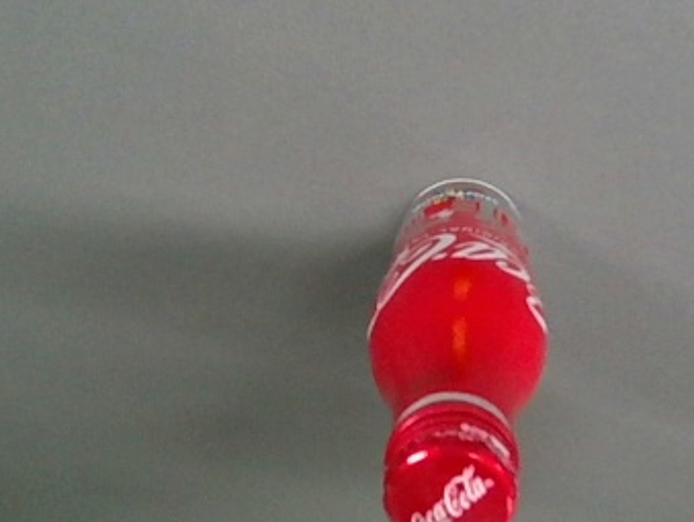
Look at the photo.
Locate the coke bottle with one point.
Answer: (457, 371)
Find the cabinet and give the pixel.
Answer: I don't see a cabinet.
